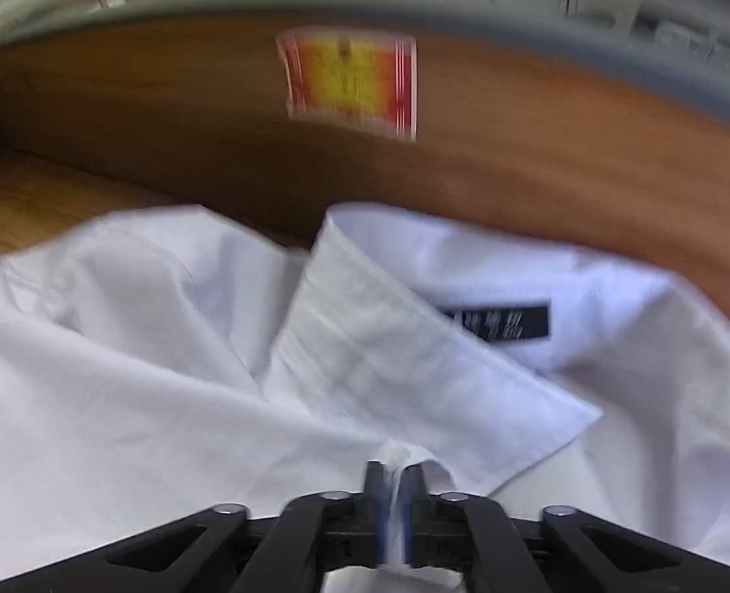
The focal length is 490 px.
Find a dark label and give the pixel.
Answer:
(502, 322)

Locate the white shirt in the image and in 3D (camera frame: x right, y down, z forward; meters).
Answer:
(96, 402), at (-0.109, 0.039, 0.172)

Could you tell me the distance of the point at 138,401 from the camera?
0.556ft

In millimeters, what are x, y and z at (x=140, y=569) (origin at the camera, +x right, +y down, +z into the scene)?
(-35, 40, 60)

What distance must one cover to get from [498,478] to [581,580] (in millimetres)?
90

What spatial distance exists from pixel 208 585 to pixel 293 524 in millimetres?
20

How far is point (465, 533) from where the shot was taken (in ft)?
0.258

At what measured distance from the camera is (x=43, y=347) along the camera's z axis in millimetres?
180

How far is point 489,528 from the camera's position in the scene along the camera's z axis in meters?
0.073

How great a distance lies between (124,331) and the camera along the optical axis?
18.8cm

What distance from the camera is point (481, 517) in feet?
0.257

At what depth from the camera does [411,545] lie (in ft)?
0.272

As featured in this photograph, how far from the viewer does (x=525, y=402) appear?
146mm

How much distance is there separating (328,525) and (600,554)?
0.049 meters

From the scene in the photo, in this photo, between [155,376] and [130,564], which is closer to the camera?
[130,564]

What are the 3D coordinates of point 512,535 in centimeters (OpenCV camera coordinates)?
(2.4, 3.8, 6.9)

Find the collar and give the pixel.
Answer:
[406, 375]
